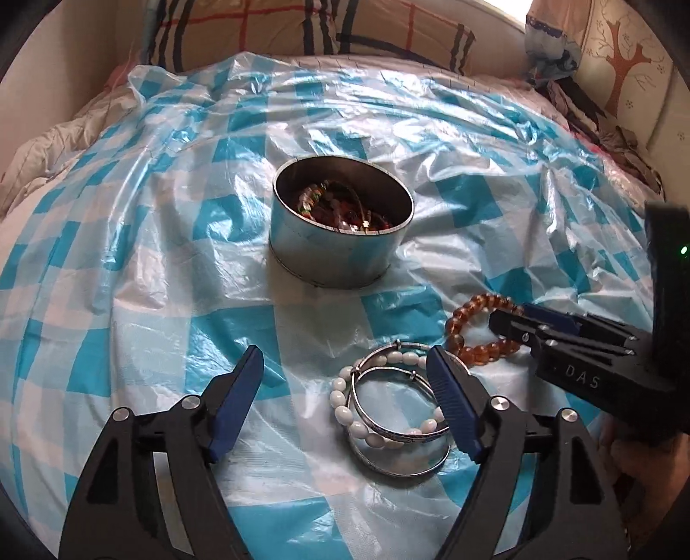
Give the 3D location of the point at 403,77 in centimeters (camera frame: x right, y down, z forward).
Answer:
(16.5, -55.6, 55.9)

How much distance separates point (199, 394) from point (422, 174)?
26.8 centimetres

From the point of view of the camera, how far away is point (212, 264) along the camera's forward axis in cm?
16.4

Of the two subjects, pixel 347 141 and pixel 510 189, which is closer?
pixel 510 189

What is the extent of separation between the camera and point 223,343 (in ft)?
0.451

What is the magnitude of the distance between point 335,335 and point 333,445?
0.064m

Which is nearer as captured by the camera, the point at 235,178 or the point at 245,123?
the point at 235,178

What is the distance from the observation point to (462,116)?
0.425m

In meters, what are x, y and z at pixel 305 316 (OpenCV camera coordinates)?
(-0.023, 0.022, 0.159)

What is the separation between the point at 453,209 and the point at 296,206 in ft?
0.484

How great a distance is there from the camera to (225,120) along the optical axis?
1.036 feet

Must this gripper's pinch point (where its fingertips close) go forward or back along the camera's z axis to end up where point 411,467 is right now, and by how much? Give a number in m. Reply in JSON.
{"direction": "back", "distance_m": 0.026}

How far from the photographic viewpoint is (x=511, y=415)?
62 millimetres

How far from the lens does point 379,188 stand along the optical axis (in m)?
0.207

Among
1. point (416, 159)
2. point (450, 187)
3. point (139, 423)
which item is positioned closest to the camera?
point (139, 423)

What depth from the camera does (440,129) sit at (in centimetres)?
32.8

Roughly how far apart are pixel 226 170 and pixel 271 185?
0.167 ft

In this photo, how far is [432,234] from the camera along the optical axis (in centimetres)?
22.5

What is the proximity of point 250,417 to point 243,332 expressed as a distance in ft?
0.164

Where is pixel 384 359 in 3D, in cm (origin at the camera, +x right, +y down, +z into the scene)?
(2.4, 4.6, 14.8)

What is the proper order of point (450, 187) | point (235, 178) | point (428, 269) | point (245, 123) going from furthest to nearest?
point (245, 123) > point (450, 187) > point (235, 178) > point (428, 269)

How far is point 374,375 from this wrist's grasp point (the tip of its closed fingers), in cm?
2.9

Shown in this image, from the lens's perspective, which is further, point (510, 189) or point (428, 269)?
point (510, 189)

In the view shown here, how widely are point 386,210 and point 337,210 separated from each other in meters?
0.039

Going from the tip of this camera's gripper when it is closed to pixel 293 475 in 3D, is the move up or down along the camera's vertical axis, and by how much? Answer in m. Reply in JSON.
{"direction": "down", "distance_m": 0.051}

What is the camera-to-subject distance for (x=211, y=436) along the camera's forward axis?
0.062m

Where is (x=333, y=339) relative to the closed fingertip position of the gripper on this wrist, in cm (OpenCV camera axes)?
(-0.5, 0.0, 2.3)
